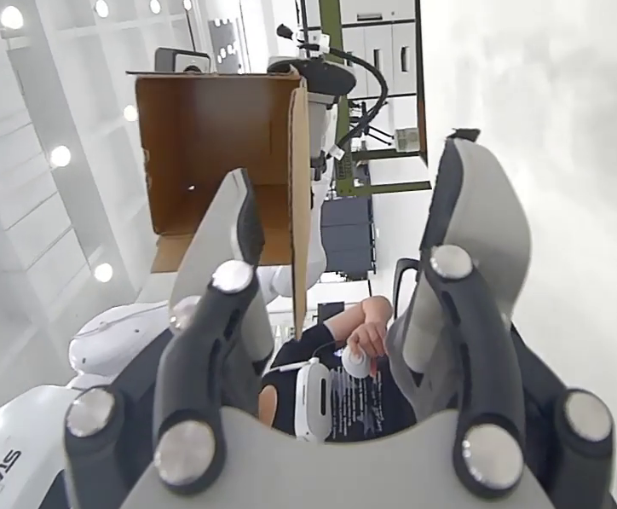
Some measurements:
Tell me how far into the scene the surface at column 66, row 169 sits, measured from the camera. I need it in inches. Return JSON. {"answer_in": 160}
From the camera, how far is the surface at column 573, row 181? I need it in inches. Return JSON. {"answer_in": 10}
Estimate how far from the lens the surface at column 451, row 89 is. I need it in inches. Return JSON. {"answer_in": 19}
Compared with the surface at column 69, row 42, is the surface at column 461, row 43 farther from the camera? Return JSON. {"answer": false}
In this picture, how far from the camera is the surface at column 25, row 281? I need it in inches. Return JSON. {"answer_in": 150}
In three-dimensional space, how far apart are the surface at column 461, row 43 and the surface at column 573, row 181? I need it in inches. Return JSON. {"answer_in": 10}
